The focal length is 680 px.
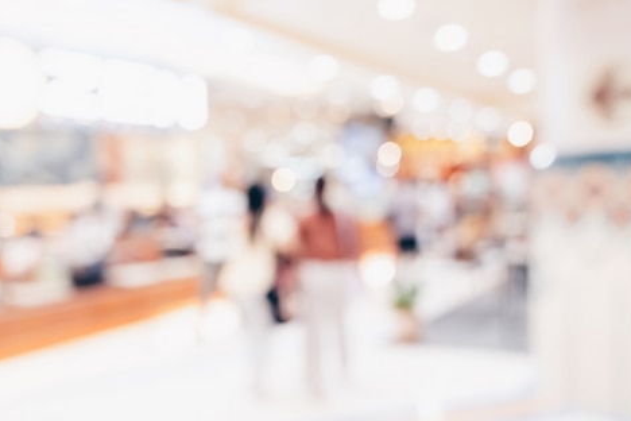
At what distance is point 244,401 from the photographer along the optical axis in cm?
478

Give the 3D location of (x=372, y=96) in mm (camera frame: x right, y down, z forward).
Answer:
(1167, -2328, 13926)

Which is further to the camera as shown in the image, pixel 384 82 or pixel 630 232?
pixel 384 82

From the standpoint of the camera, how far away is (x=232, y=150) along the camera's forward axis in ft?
47.4

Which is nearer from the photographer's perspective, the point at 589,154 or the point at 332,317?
the point at 589,154

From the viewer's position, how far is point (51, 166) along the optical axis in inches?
413

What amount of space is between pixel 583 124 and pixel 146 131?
1023 centimetres

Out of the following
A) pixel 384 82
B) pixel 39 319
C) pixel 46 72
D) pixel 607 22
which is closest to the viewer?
pixel 607 22

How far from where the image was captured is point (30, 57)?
15.2 ft

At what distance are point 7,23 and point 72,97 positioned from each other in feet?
4.55

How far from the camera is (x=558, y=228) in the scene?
298 cm

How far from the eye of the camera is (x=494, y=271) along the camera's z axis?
35.9 feet

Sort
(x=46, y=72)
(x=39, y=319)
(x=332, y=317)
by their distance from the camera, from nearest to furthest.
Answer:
(x=332, y=317), (x=39, y=319), (x=46, y=72)

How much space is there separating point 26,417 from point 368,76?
8.02 metres

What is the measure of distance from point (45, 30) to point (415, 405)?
5.50 m

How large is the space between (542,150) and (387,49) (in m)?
7.00

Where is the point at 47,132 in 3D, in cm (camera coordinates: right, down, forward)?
(-417, -121, 1045)

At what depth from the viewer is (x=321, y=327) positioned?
5.01m

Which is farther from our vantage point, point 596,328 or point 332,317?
point 332,317

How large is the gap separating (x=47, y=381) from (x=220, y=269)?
90.8 inches

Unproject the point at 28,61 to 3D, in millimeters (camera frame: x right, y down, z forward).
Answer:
(-1973, -1026, 4609)

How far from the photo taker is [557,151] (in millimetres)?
2983

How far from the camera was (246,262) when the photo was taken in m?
4.87
